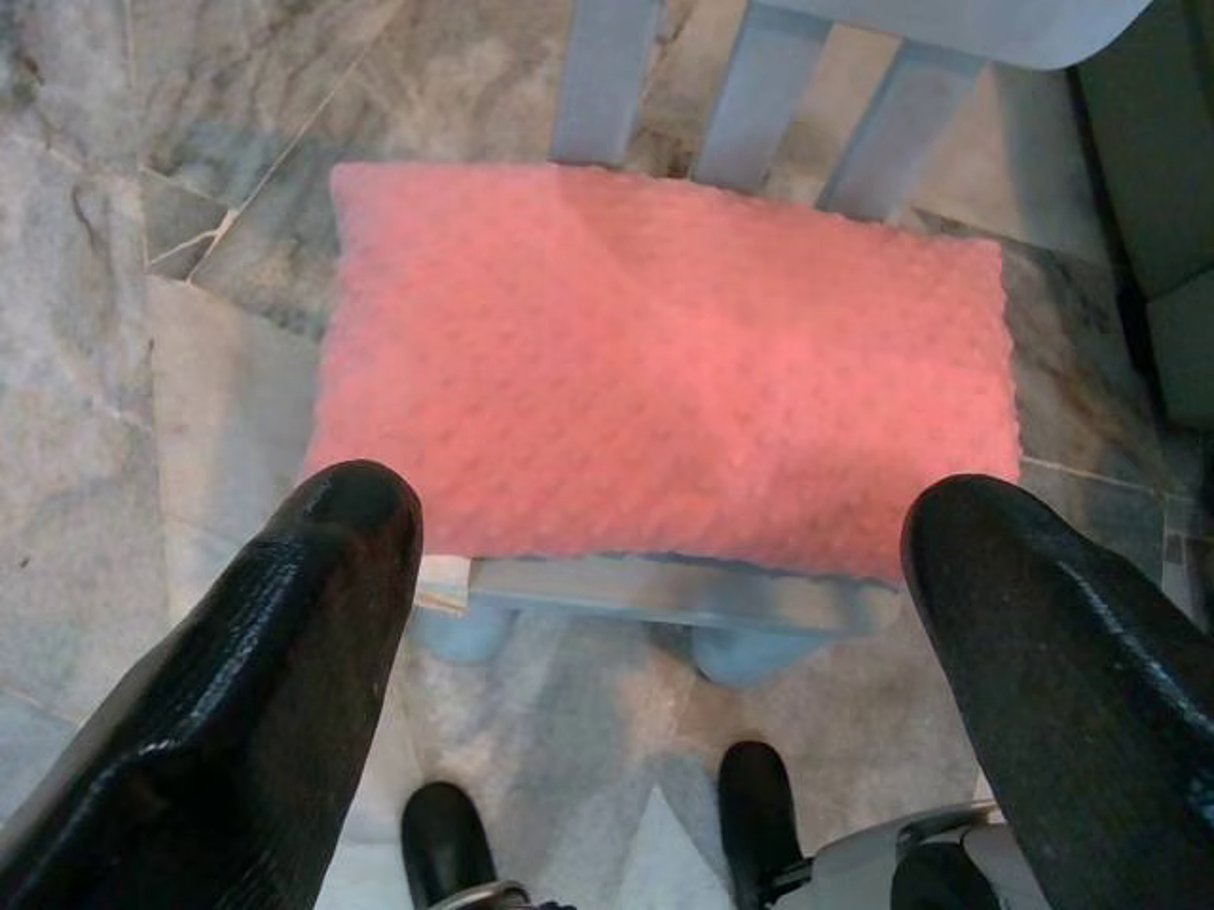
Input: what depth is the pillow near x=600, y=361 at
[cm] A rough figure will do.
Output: Estimated at 39cm.
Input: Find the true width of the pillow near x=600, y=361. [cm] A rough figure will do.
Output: roughly 21cm
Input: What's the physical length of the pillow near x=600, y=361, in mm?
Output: Somewhere around 373mm.
